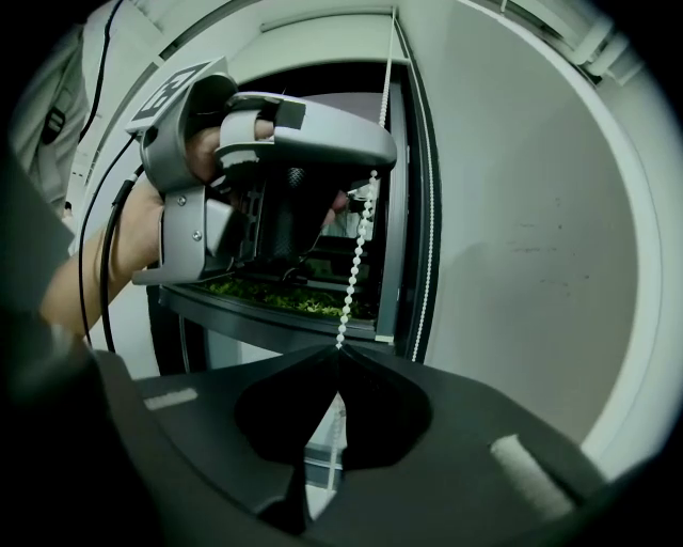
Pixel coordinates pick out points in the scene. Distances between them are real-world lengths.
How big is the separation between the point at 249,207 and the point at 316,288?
1.814 feet

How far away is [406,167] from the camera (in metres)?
0.270

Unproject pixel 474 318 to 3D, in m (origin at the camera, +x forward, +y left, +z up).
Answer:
(0.131, -0.130, -0.048)

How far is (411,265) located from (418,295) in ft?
0.181

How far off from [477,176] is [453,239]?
8.5 centimetres

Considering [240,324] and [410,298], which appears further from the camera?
[240,324]

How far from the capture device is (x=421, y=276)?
0.228 metres

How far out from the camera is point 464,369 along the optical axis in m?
0.127

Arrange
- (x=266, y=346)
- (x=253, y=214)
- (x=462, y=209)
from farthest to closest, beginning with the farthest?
(x=266, y=346) > (x=462, y=209) > (x=253, y=214)

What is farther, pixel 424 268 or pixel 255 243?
pixel 424 268

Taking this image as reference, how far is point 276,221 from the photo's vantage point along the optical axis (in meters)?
0.121

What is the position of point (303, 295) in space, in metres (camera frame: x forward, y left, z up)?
(0.724, 0.182, -0.114)

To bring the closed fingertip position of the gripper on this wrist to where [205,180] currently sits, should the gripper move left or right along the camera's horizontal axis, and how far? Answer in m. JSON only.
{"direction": "left", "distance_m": 0.094}

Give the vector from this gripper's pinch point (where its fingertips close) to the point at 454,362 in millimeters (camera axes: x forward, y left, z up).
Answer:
(42, -134, -52)

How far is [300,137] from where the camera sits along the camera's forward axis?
0.078 meters

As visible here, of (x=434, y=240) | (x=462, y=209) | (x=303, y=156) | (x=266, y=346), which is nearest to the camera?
(x=303, y=156)

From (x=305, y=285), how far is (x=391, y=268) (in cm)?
45.5

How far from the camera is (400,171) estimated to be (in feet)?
0.886

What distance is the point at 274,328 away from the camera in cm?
30.6

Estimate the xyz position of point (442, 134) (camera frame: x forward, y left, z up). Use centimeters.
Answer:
(19.9, -16.8, 23.2)

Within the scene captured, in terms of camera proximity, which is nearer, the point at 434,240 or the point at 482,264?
the point at 482,264

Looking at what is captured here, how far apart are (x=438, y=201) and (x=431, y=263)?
0.333 feet

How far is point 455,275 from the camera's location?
0.180m

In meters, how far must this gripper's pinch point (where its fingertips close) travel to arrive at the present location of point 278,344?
0.259

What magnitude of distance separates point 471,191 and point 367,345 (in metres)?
0.287

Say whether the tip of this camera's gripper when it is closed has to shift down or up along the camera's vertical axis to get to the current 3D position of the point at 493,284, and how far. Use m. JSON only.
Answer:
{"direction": "up", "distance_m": 0.041}

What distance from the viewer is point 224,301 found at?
1.015 feet
